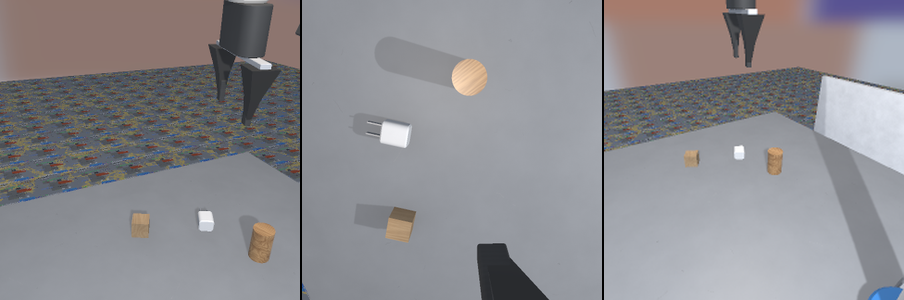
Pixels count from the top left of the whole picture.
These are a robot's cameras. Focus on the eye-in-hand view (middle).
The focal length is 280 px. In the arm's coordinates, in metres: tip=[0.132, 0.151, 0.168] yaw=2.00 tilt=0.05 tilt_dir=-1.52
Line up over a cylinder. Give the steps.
Cylinder: pixel (469, 77)
Where the gripper would land: (438, 131)
Error right in the picture ≈ 0.036 m
Error up in the picture ≈ 0.062 m
Picture right, in the arm's axes = (cos(yaw), sin(yaw)) = (cos(2.00), sin(2.00)) = (-0.416, 0.909)
Picture up, in the arm's axes = (-sin(yaw), cos(yaw)) = (-0.909, -0.416)
Move = error right × picture right + error up × picture up = 0.036 × (-0.416, 0.909) + 0.062 × (-0.909, -0.416) = (-0.071, 0.007) m
New position = tip + move = (0.132, 0.151) + (-0.071, 0.007) = (0.061, 0.158) m
Distance to move = √((-0.071)² + 0.007²) = 0.071 m
Lined up to begin with (within 0.02 m)? 0.071 ≥ 0.02, so no
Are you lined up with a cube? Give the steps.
Cube: pixel (400, 225)
Where the gripper would land: (438, 131)
Error right in the picture ≈ -0.045 m
Error up in the picture ≈ -0.105 m
Picture right, in the arm's axes = (cos(yaw), sin(yaw)) = (cos(2.00), sin(2.00)) = (-0.416, 0.909)
Picture up, in the arm's axes = (-sin(yaw), cos(yaw)) = (-0.909, -0.416)
Move = error right × picture right + error up × picture up = -0.045 × (-0.416, 0.909) + (-0.105) × (-0.909, -0.416) = (0.114, 0.003) m
New position = tip + move = (0.132, 0.151) + (0.114, 0.003) = (0.246, 0.154) m
Distance to move = √(0.114² + 0.003²) = 0.114 m
Lined up (within 0.02 m)? 0.114 ≥ 0.02, so no
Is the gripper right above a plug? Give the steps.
Plug: pixel (393, 133)
Where the gripper would land: (438, 131)
Error right in the picture ≈ -0.045 m
Error up in the picture ≈ 0.004 m
Picture right, in the arm's axes = (cos(yaw), sin(yaw)) = (cos(2.00), sin(2.00)) = (-0.416, 0.909)
Picture up, in the arm's axes = (-sin(yaw), cos(yaw)) = (-0.909, -0.416)
Move = error right × picture right + error up × picture up = -0.045 × (-0.416, 0.909) + 0.004 × (-0.909, -0.416) = (0.015, -0.043) m
New position = tip + move = (0.132, 0.151) + (0.015, -0.043) = (0.147, 0.108) m
Distance to move = √(0.015² + (-0.043)²) = 0.046 m
Lined up (within 0.02 m)? 0.046 ≥ 0.02, so no
